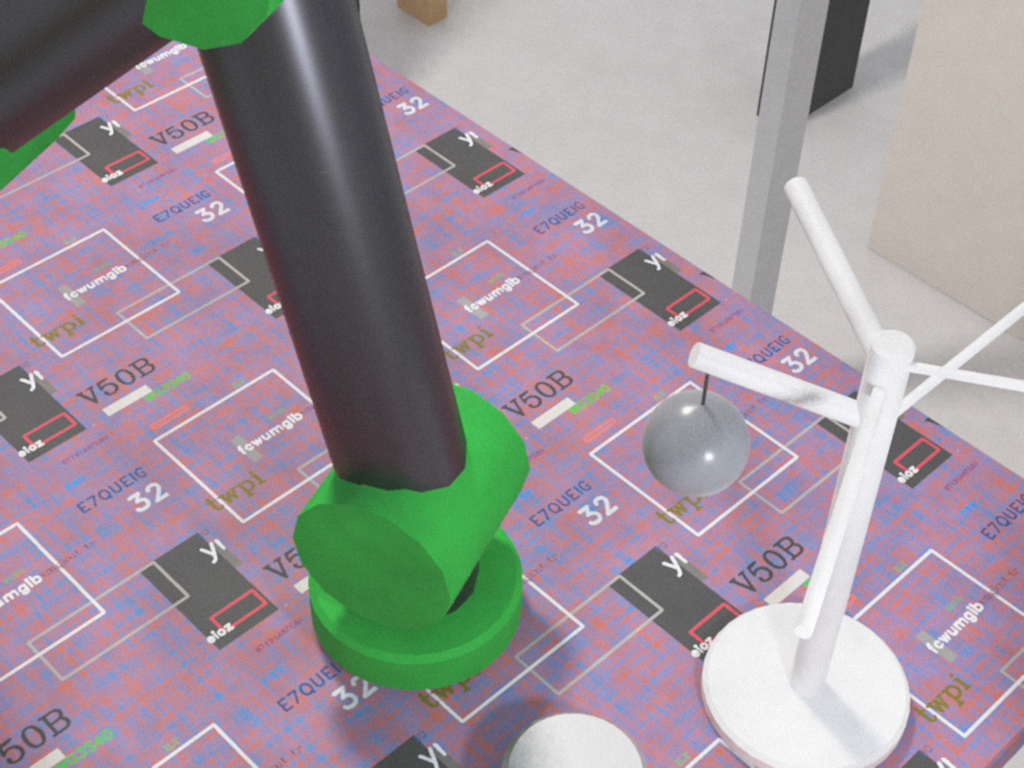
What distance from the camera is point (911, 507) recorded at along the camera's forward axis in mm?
1154

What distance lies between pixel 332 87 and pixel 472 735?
420mm

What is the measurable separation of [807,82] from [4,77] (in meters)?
1.506

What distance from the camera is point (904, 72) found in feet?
10.239

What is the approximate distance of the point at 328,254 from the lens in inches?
33.35

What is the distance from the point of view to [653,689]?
3.422 ft

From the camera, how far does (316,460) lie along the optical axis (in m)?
1.171

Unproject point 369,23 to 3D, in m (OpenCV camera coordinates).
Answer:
(-0.271, -0.684, 3.190)

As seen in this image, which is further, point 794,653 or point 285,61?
point 794,653

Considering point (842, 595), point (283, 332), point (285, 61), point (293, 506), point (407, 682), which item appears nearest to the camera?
point (285, 61)

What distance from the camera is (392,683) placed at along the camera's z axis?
103.0cm

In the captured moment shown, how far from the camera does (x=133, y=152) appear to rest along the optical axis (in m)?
1.412

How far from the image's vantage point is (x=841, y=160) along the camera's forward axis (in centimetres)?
292.6

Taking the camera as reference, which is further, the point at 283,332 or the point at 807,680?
the point at 283,332

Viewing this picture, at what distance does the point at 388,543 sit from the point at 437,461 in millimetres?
54

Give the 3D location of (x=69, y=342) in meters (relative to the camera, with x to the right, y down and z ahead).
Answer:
(-0.329, -0.031, 1.248)

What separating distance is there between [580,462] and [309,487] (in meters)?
0.189

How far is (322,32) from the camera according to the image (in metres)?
0.779

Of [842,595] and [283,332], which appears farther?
[283,332]

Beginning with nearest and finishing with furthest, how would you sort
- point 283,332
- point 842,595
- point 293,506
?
point 842,595, point 293,506, point 283,332

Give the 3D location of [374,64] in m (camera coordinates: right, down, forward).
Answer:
(-0.124, -0.287, 1.512)

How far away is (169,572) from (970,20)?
1683mm

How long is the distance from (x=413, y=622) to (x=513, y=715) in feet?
0.300
